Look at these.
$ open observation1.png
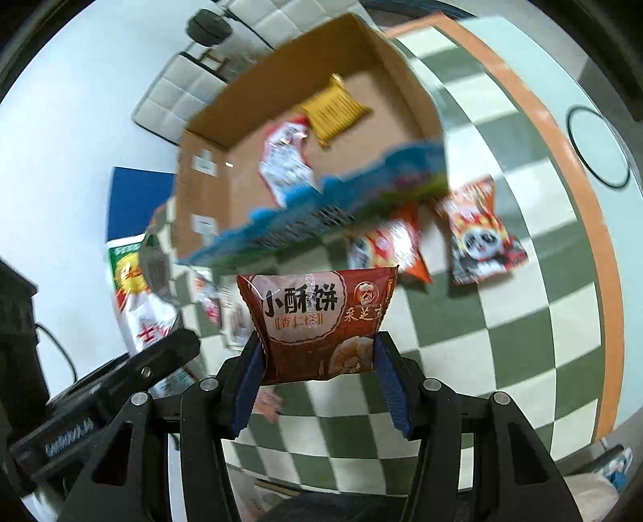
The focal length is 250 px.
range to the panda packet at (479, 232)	20.2 cm
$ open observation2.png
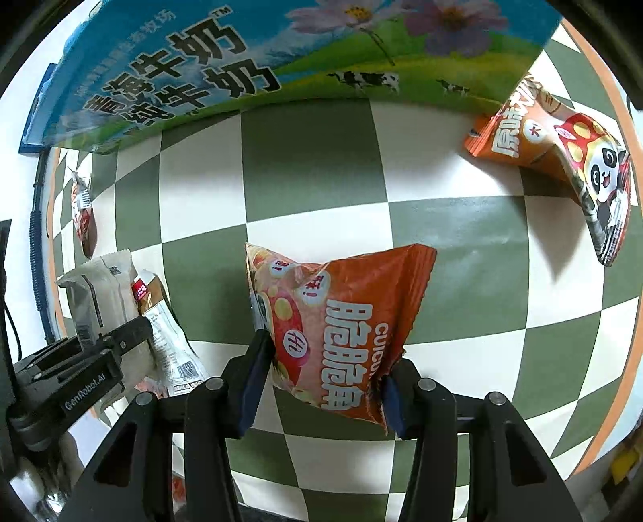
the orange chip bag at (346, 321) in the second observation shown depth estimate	7.4 cm
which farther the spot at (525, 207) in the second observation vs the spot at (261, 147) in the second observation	the spot at (261, 147) in the second observation
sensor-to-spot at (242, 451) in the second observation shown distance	16.6 cm
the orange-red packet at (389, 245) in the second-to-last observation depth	25.2 cm
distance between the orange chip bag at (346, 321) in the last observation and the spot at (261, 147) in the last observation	10.8 cm
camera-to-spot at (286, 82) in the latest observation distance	9.2 cm
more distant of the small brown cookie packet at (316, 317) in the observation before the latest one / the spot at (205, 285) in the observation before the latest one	the spot at (205, 285) in the observation before the latest one
